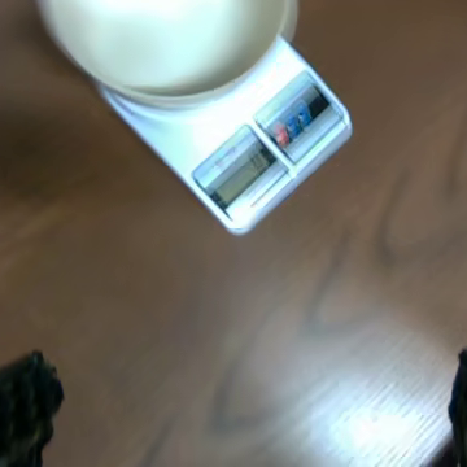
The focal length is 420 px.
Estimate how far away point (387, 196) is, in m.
0.393
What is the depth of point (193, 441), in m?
0.349
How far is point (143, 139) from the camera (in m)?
0.370
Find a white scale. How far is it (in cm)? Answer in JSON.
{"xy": [245, 144], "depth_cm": 36.2}
